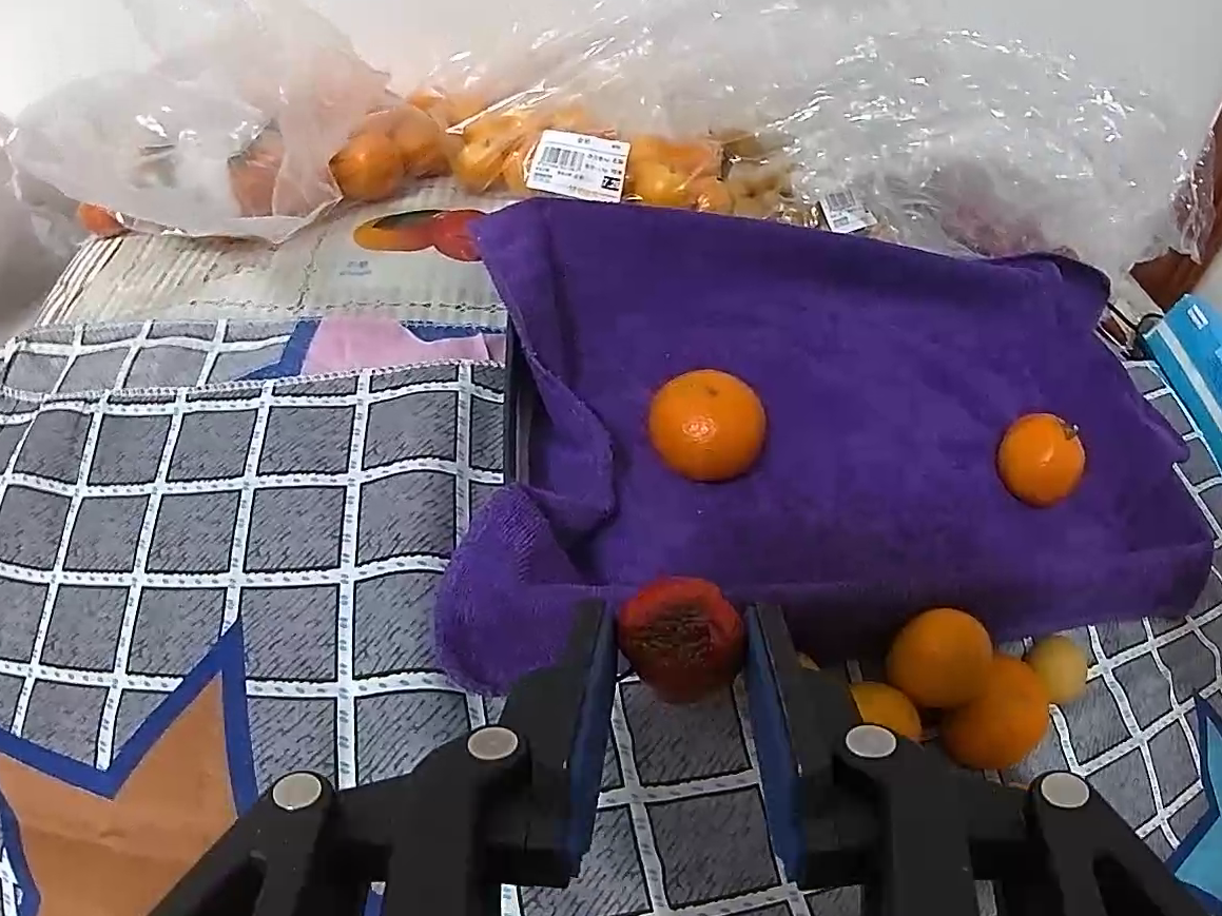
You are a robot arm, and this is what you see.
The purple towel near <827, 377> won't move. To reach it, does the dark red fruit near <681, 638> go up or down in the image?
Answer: up
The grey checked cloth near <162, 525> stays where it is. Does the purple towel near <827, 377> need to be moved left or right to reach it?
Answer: left
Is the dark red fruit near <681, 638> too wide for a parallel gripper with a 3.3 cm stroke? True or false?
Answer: False.
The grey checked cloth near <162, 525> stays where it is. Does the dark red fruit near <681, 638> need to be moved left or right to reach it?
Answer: left
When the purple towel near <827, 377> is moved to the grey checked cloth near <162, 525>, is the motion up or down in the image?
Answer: down
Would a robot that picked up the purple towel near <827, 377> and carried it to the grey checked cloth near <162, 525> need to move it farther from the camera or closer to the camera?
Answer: closer
